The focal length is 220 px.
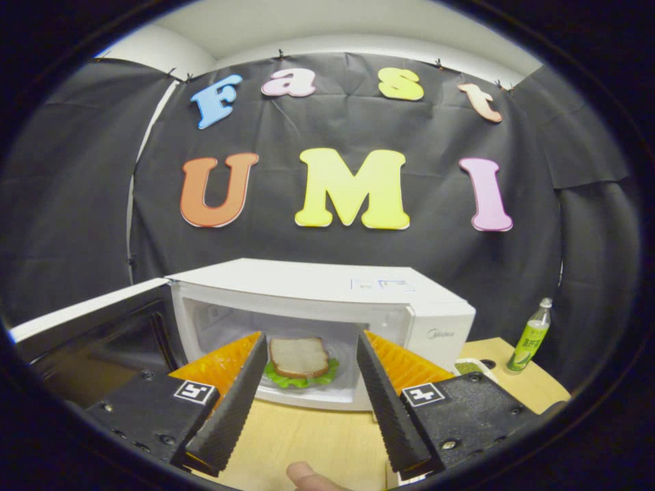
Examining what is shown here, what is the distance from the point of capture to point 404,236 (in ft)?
1.952

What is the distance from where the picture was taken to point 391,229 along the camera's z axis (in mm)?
600

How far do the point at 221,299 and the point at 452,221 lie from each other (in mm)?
633

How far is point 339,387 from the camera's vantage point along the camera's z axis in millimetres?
289

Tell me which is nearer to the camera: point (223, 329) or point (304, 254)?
point (223, 329)

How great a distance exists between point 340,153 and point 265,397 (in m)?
0.723

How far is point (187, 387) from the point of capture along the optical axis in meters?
0.056

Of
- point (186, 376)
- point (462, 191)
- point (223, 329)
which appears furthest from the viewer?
point (462, 191)

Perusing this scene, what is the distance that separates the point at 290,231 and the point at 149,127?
3.089ft

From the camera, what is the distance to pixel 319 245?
24.18 inches

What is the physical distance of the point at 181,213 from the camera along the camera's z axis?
24.76 inches

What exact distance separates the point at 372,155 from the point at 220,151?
51.7 centimetres

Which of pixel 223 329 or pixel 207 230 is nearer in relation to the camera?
pixel 223 329

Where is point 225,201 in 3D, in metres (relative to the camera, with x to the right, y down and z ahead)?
(-0.324, -0.163, 0.628)

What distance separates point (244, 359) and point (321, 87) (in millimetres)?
922

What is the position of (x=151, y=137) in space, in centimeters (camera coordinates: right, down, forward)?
(-78.6, -57.9, 61.6)

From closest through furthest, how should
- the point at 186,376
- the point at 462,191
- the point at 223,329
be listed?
1. the point at 186,376
2. the point at 223,329
3. the point at 462,191

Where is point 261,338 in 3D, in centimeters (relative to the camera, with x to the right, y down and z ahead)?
(-4.4, 7.3, 13.2)

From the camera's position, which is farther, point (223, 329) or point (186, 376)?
point (223, 329)

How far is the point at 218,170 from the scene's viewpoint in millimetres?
629

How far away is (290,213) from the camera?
2.040 ft

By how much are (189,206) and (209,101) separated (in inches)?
22.42

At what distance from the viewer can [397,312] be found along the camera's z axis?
8.56 inches
